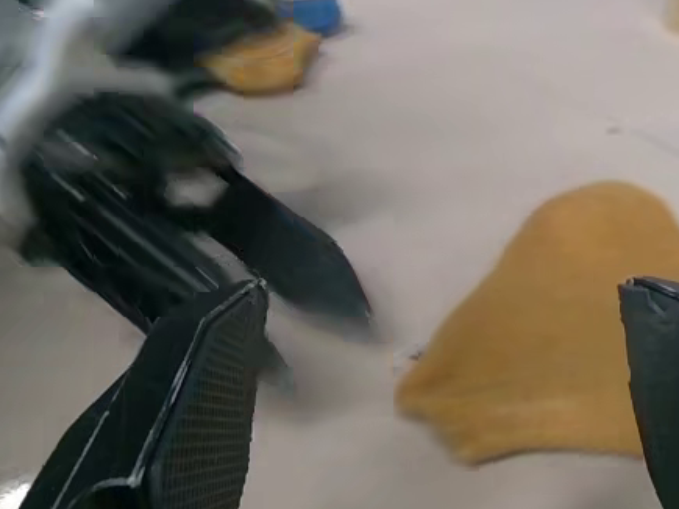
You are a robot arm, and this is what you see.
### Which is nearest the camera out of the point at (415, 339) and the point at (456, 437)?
point at (456, 437)

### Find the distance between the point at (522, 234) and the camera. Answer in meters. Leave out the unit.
0.255

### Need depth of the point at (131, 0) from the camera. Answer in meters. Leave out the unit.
0.171

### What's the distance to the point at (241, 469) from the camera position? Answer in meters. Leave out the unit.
0.086

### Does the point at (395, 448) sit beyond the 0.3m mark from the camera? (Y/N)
N

